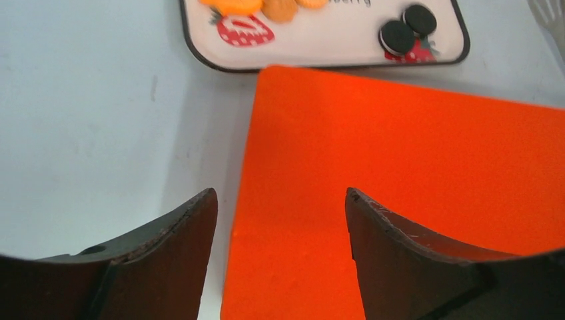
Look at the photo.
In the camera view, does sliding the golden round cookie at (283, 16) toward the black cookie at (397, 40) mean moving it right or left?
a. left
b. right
b
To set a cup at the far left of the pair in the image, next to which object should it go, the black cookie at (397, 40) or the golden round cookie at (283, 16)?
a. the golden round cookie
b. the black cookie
a
